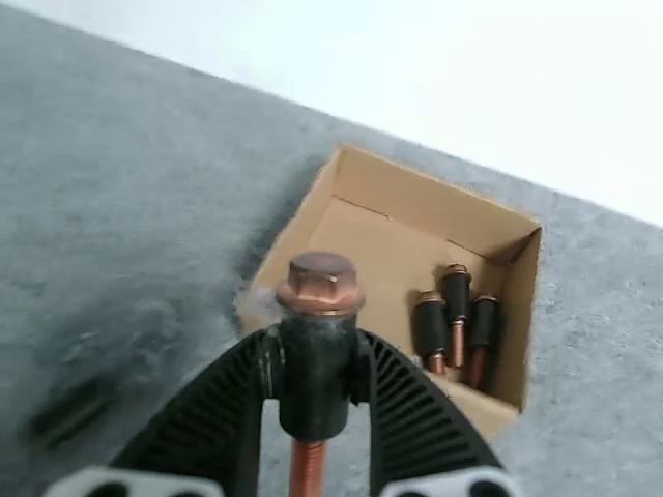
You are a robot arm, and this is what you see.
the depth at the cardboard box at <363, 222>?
approximately 36.1cm
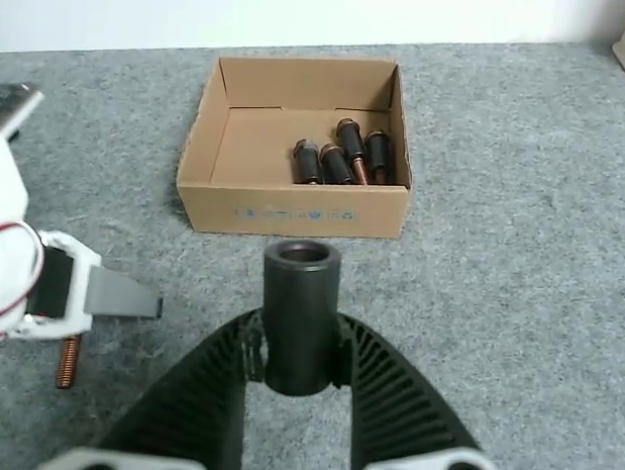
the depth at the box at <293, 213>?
approximately 31.2cm
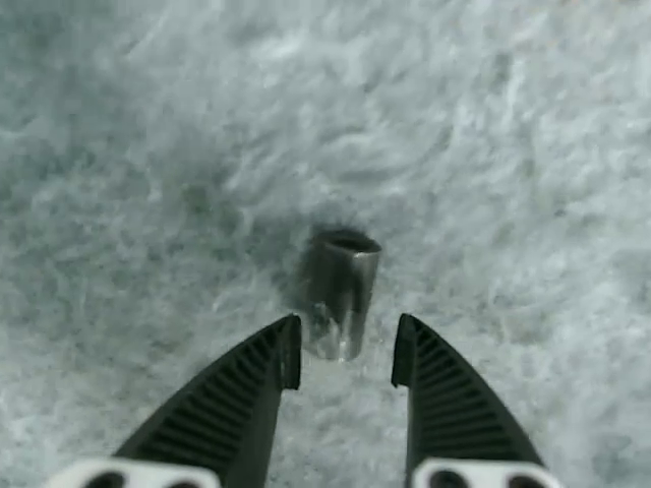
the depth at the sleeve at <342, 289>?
approximately 12.3cm
